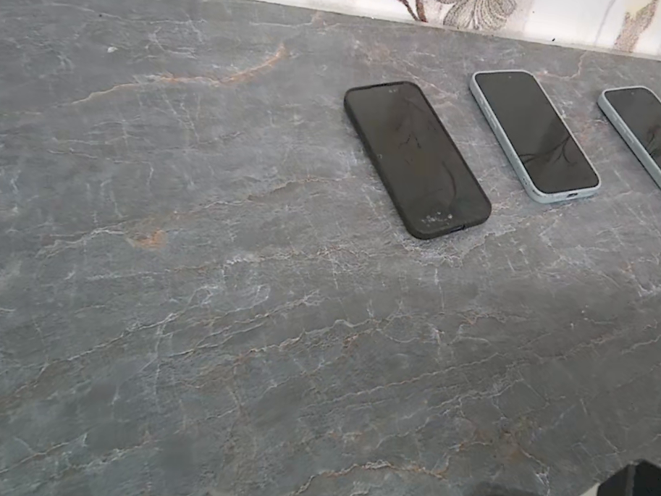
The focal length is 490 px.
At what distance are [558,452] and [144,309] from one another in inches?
10.30

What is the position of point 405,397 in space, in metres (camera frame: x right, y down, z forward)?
(0.048, 0.085, 0.288)

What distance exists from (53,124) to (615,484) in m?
0.396

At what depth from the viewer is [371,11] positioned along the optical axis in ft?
1.792

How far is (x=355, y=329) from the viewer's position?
0.310m

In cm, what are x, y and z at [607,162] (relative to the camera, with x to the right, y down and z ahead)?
(26.7, -7.7, 42.9)

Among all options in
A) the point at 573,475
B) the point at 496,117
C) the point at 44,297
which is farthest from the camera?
the point at 496,117

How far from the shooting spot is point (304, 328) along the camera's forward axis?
1.012ft

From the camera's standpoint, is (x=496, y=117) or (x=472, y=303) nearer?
(x=472, y=303)

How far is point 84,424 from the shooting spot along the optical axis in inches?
10.60

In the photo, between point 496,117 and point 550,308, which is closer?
point 550,308

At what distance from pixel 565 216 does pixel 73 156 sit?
1.219 ft

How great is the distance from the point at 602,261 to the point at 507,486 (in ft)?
0.633

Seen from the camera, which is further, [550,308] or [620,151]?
[620,151]

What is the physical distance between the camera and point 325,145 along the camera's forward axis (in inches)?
15.63

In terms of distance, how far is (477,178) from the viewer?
395mm

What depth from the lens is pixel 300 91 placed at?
1.405ft

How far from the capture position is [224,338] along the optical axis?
0.985 ft

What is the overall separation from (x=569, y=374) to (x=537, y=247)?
0.099m

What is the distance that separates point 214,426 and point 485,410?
0.158 meters

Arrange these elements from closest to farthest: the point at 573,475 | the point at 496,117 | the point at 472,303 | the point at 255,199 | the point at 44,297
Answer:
the point at 573,475 → the point at 44,297 → the point at 472,303 → the point at 255,199 → the point at 496,117

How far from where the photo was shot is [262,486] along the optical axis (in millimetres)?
258

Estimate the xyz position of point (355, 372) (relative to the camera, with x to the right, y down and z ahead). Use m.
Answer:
(0.017, 0.071, 0.295)
